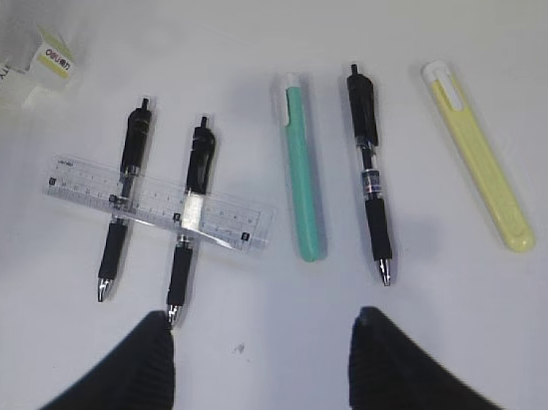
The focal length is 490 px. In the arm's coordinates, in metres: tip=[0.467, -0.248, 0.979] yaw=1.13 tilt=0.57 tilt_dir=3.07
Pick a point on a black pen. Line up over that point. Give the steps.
Black pen: at (358, 85)
Spot straight below the gripper: (322, 290)
Error right in the picture ≈ 0.027 m
Error up in the picture ≈ 0.132 m
Picture right, in the arm's axes = (cos(yaw), sin(yaw)) = (cos(1.13), sin(1.13)) = (0.427, 0.904)
Picture up, in the arm's axes = (-sin(yaw), cos(yaw)) = (-0.904, 0.427)
Move = error right * picture right + error up * picture up = 0.027 * (0.427, 0.904) + 0.132 * (-0.904, 0.427) = (-0.108, 0.081) m
Target = tip + move = (0.467, -0.248) + (-0.108, 0.081) = (0.359, -0.167) m
Distance to move = sqrt((-0.108)^2 + 0.081^2) = 0.135 m
Lined up already (within 0.02 m)? 0.135 >= 0.02, so no
